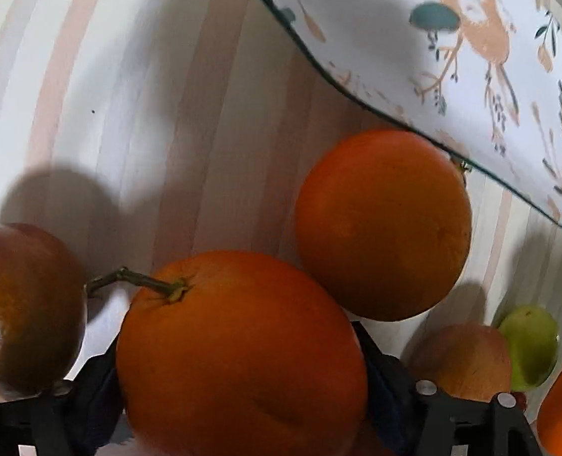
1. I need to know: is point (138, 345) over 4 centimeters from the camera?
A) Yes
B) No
A
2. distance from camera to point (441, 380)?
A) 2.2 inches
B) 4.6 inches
B
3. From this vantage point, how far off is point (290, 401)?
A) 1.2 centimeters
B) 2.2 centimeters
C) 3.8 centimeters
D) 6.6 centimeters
D
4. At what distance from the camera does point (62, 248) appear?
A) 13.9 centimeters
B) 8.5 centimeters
B
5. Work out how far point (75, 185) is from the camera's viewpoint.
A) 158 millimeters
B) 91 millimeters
B
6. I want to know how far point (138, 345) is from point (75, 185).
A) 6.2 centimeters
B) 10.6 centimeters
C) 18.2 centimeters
A
